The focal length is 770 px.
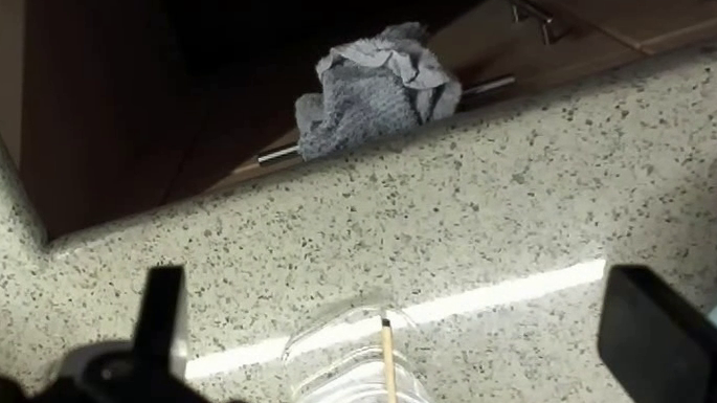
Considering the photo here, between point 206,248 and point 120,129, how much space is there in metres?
0.364

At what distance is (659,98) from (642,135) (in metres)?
0.025

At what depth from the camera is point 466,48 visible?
0.831 m

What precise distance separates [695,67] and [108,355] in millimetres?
475

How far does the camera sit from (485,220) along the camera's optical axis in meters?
0.540

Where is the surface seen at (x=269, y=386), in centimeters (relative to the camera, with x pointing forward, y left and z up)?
(58.6, 6.9, -14.3)

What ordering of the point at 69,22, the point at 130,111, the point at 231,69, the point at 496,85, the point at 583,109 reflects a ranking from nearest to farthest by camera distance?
the point at 583,109 → the point at 496,85 → the point at 69,22 → the point at 130,111 → the point at 231,69

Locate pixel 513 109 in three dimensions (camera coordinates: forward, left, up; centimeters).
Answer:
(51.9, -9.9, 6.0)

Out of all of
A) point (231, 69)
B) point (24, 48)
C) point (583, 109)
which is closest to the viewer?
point (583, 109)

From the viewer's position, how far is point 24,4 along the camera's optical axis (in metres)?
0.686

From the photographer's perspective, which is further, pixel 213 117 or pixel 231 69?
pixel 231 69

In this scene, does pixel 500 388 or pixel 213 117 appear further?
pixel 213 117

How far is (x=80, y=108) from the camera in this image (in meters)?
0.744

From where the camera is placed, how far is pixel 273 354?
57.5 cm

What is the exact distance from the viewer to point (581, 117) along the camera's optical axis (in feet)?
1.694

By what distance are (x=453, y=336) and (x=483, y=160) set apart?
0.444 ft

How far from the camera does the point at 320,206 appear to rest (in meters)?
0.533

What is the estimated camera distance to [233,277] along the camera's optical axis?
550 mm

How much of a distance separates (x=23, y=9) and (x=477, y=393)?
20.49 inches

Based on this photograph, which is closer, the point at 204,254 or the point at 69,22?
the point at 204,254

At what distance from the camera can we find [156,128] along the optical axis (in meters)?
0.982

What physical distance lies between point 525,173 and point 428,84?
0.102 meters

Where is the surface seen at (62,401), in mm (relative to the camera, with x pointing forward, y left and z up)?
(110, 45, -30)
